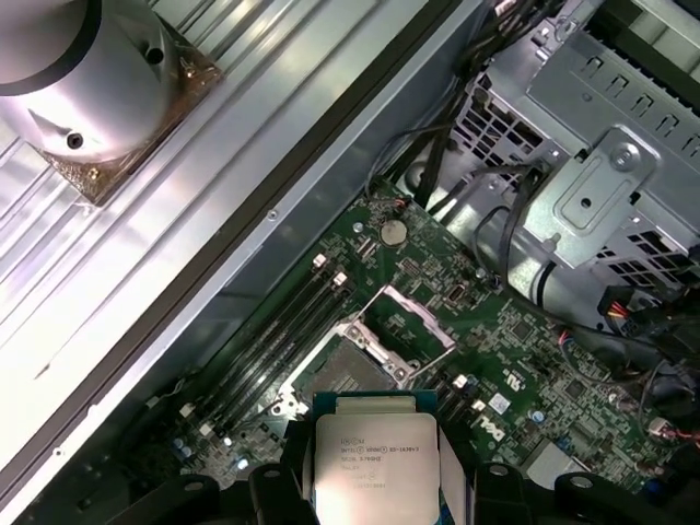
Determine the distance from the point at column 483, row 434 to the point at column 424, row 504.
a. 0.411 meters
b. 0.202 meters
b

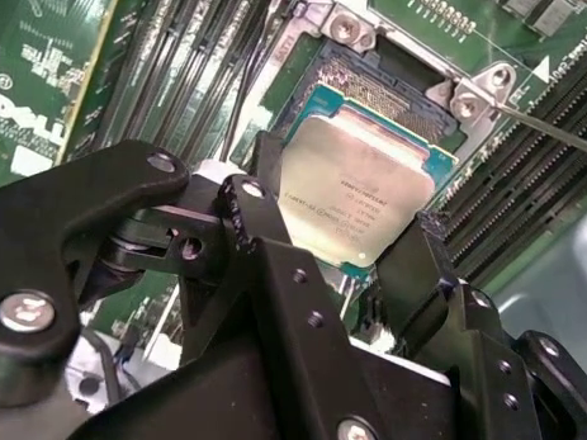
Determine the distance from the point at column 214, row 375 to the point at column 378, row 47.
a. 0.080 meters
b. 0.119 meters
b

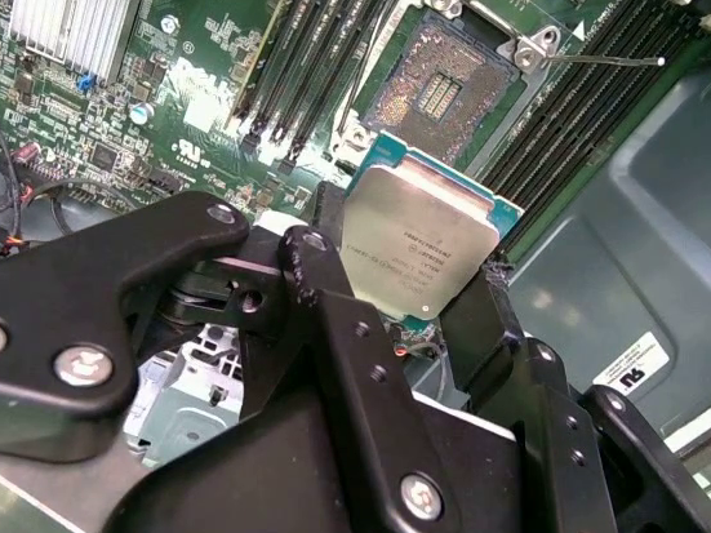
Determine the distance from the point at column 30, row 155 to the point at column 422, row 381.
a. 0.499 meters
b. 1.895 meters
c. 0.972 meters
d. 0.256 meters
d

